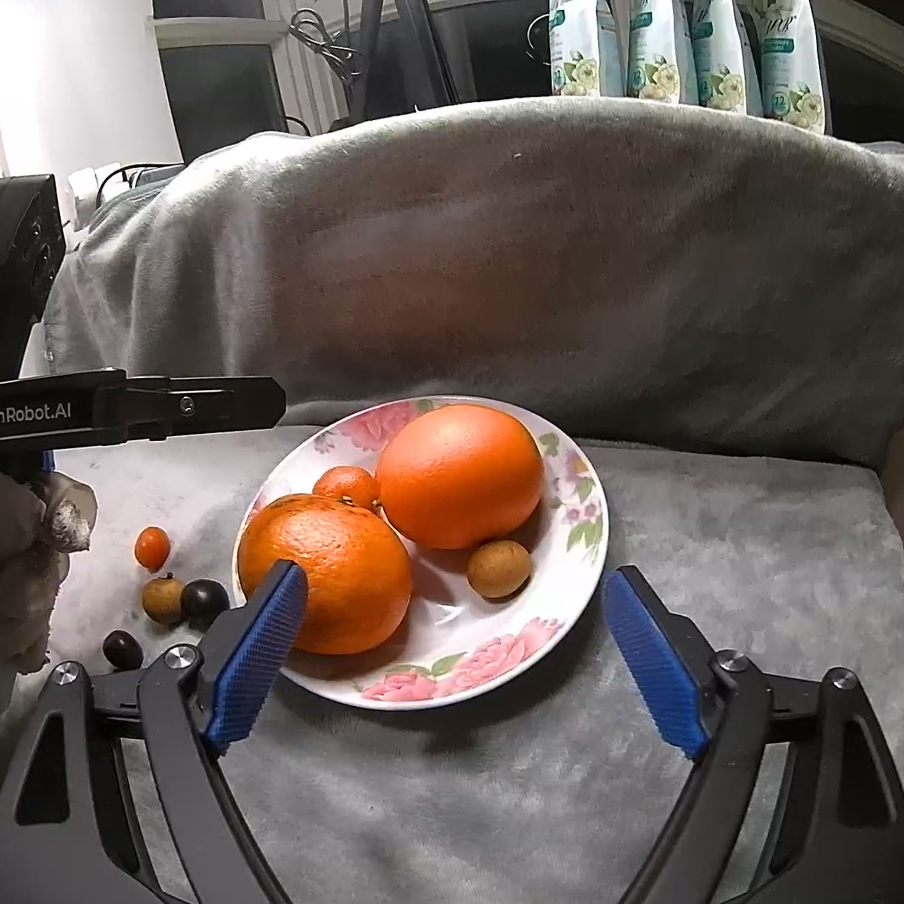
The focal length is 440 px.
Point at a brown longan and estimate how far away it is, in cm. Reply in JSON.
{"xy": [499, 567], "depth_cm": 17.7}
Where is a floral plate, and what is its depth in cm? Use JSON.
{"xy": [582, 564], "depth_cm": 16.7}
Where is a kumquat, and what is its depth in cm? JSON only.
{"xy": [153, 547], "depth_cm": 22.5}
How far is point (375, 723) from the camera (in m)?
0.151
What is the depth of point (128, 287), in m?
0.276
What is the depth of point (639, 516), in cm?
20.9
